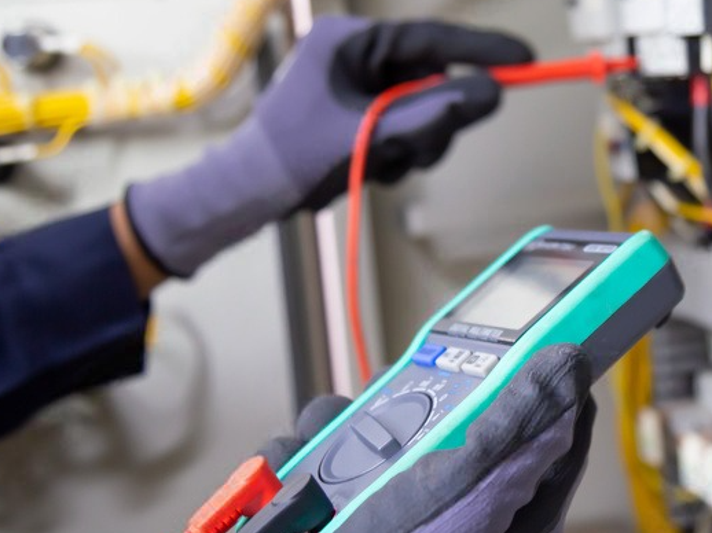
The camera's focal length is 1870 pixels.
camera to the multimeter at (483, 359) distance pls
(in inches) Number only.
30.0

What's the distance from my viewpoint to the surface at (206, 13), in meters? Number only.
1.118

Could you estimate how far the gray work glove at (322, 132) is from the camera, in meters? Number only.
0.996

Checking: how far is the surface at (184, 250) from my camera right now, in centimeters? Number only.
99.6

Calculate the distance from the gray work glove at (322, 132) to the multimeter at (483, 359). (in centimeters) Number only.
27.7

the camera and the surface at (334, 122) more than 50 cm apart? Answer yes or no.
Yes.

